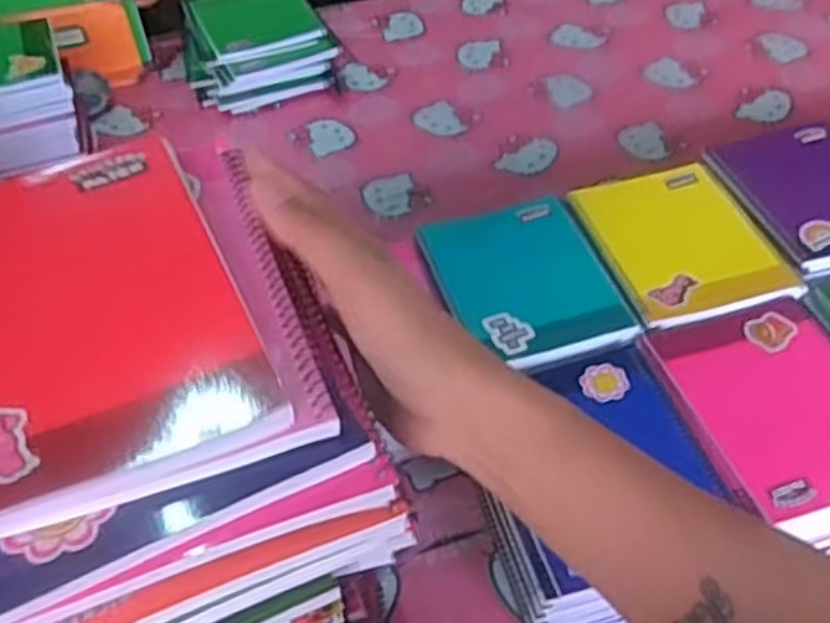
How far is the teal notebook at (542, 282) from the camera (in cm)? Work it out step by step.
Edge pixels: (416, 231), (641, 331)
Actual size ≈ 22.9 cm
Size in pixels = sqrt((641 - 416)^2 + (331 - 231)^2) = 246 px
Focal length ≈ 900 px
Depth = focal length * actual size / size in pixels = 900 * 22.9 / 246 = 83.8 cm
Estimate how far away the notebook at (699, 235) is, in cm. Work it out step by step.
Edge pixels: (567, 196), (803, 290)
Actual size ≈ 24.3 cm
Size in pixels = sqrt((803 - 567)^2 + (290 - 196)^2) = 254 px
Depth = focal length * actual size / size in pixels = 900 * 24.3 / 254 = 86.1 cm
